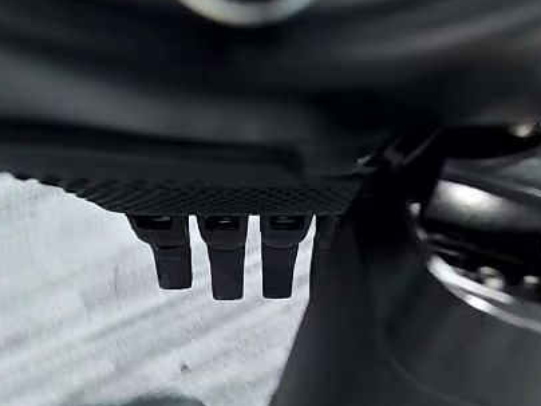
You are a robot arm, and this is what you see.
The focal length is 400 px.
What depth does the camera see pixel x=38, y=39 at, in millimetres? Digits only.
52
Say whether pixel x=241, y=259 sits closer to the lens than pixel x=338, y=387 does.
nope
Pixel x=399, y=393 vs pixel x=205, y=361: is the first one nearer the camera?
yep
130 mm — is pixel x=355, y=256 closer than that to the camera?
yep
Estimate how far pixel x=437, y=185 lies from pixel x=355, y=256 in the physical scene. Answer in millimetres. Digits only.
16
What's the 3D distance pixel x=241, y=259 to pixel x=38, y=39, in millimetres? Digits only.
128
